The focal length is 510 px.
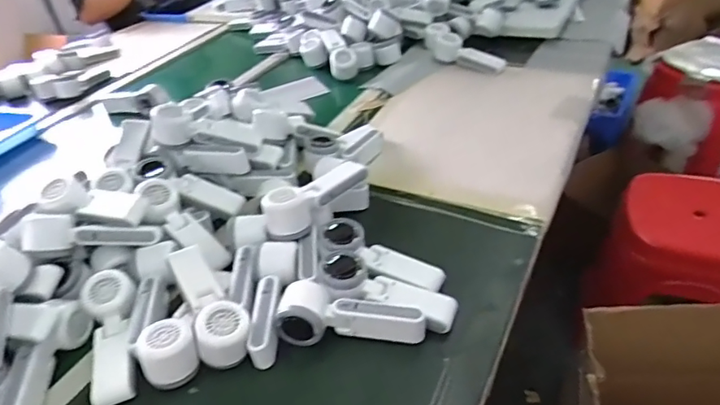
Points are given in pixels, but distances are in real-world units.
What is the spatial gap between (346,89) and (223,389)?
2.630 feet

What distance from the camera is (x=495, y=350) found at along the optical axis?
0.557m

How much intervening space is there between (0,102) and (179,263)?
42.36 inches

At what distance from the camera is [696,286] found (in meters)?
0.982

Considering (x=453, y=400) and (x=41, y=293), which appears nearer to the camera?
(x=453, y=400)

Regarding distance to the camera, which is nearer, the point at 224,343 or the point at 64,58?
the point at 224,343

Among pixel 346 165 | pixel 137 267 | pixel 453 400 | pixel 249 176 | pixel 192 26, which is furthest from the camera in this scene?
pixel 192 26

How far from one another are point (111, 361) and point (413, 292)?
1.140 feet

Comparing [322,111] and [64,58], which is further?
[64,58]

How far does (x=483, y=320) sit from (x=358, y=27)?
33.12 inches

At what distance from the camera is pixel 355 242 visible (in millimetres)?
661

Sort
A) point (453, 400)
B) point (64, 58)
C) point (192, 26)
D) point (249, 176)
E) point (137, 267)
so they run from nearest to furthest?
point (453, 400)
point (137, 267)
point (249, 176)
point (64, 58)
point (192, 26)

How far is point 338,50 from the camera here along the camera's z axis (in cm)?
115.8

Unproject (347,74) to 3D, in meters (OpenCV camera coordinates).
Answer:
(-0.029, -0.294, 1.168)

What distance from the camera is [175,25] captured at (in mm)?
1702

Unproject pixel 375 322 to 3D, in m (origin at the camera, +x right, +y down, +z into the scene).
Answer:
(0.018, 0.133, 0.564)

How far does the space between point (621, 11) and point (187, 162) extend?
1198 mm

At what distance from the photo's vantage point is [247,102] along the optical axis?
892mm

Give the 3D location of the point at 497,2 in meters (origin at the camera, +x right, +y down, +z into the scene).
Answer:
(0.342, -0.497, 1.263)

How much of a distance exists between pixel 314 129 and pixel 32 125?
674 millimetres

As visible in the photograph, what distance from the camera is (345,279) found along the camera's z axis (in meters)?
0.607

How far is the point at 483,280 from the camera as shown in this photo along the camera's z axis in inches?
33.15

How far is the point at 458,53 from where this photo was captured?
1.152 meters
